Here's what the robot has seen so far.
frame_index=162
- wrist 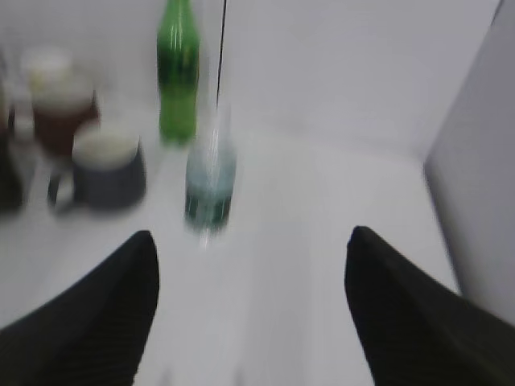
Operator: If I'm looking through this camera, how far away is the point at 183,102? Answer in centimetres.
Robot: 57.5 centimetres
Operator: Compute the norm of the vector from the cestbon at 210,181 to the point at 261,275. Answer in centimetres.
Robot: 12.5 centimetres
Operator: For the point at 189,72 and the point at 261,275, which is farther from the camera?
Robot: the point at 189,72
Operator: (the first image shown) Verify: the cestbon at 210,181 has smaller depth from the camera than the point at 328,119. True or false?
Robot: true
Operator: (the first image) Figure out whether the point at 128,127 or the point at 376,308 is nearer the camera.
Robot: the point at 376,308
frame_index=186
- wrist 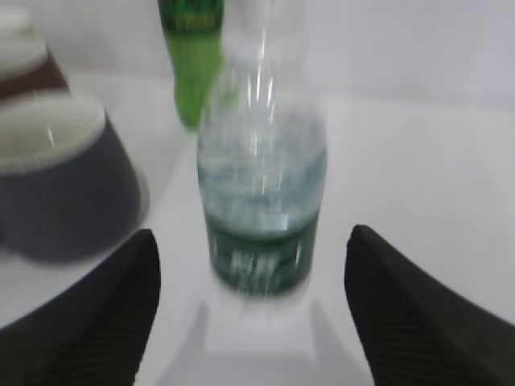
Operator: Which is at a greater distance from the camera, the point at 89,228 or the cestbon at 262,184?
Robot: the point at 89,228
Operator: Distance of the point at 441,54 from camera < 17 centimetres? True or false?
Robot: false
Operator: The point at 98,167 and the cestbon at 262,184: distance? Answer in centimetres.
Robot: 10.8 centimetres
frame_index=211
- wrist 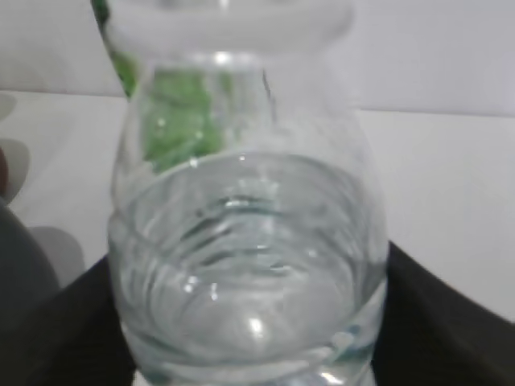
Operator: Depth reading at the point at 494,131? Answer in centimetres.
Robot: 23.8 centimetres
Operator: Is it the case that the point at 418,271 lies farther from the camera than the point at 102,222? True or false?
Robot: false
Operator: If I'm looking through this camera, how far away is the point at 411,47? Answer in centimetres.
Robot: 26.4 centimetres
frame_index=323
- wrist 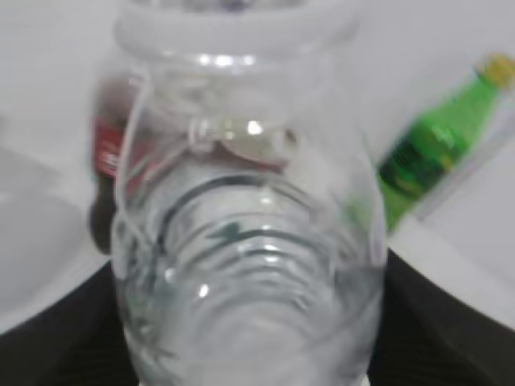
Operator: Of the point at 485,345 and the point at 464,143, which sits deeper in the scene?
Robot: the point at 464,143
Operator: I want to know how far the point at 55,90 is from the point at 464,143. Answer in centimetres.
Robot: 43.6 centimetres
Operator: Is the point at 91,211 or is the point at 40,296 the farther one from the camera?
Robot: the point at 91,211
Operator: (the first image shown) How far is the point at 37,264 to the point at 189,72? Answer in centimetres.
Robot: 30.4 centimetres
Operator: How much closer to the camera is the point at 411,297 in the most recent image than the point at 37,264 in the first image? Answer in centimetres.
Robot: 34.9 centimetres
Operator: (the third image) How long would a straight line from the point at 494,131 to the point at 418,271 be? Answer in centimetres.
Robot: 18.4 centimetres
